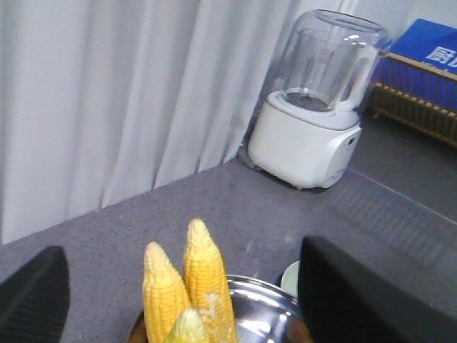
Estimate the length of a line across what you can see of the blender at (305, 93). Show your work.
Physical size ≈ 20.1 cm
Endpoints: (277, 82), (358, 114)
Apparent size = √((358 − 277)² + (114 − 82)²) = 87 px
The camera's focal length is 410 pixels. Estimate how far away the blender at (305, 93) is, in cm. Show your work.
Depth = focal length × physical size / apparent size = 410 × 20.1 / 87 = 94.7 cm
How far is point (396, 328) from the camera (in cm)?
7.3
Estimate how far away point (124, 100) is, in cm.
66.3
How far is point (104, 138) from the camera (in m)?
0.696
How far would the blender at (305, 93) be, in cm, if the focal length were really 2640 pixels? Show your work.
Depth = focal length × physical size / apparent size = 2640 × 20.1 / 87 = 609.9 cm
